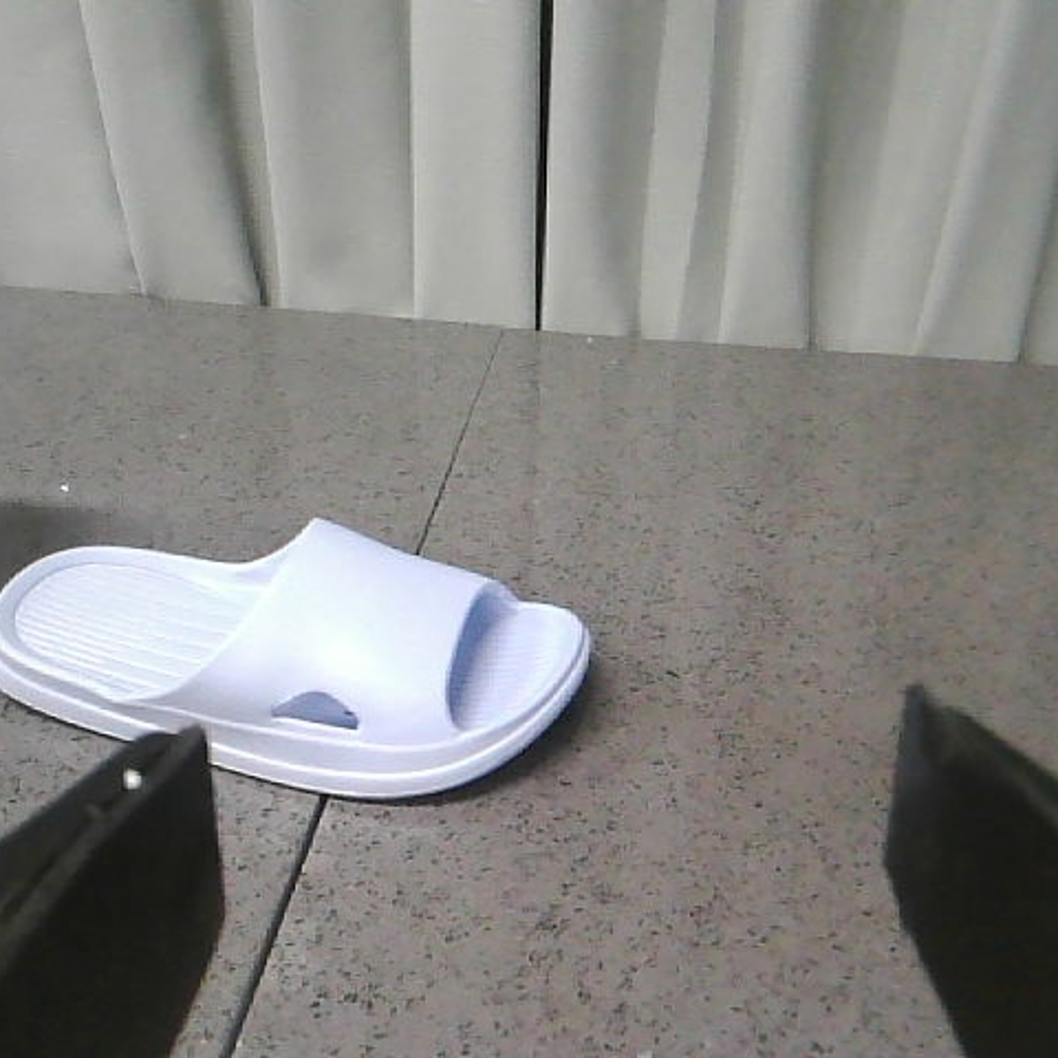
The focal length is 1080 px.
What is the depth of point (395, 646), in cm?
40.3
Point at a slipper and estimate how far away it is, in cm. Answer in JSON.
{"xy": [347, 666], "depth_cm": 39.5}
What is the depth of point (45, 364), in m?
0.706
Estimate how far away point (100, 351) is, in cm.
72.9
